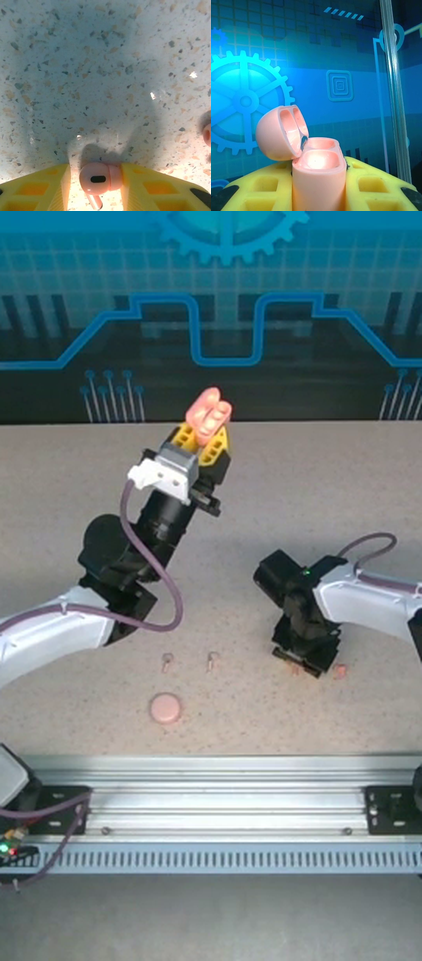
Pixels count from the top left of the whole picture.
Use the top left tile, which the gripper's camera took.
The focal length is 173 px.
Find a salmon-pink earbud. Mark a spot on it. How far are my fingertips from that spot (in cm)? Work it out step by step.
Where the fingertips would meet: pixel (94, 171), depth ~ 9.3 cm
Salmon-pink earbud: pixel (99, 178), depth ~ 8.2 cm
Forward = object depth - fingertip depth = 8.2 - 9.3 = -1.1 cm
Right of the fingertips ~ 0.2 cm
Down from the fingertips ~ -0.1 cm
Total distance = sqrt(forward**2 + right**2 + down**2) = sqrt((-1.1)**2 + 0.2**2 + (-0.1)**2) = 1.1 cm
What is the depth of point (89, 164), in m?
0.087
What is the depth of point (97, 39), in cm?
6.3
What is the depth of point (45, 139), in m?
0.084
